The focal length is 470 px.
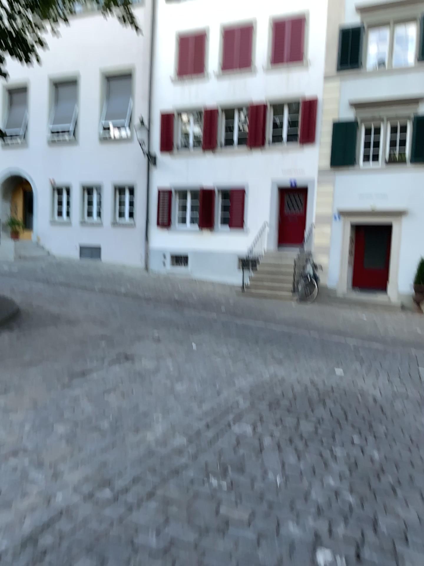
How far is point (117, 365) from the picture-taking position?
497 cm

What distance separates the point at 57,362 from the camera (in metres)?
4.77

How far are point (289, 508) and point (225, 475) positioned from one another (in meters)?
0.46

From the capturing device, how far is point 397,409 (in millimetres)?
4562

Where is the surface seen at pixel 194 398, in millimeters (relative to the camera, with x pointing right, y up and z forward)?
(-153, -1101, 4281)

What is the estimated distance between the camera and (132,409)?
381 centimetres

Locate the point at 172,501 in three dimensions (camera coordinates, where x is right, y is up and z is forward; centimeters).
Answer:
(-20, -118, 246)

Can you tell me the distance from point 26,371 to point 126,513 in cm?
248

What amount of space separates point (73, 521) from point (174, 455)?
928 mm

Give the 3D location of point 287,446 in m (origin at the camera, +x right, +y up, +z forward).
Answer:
(0.55, -1.22, 3.39)

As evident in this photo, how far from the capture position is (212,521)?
7.61 feet

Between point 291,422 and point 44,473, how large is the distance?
2.06 metres

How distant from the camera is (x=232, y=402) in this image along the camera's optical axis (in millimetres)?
4273

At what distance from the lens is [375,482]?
2975 mm

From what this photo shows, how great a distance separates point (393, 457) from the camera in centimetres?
338

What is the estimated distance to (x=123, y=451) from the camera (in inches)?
119
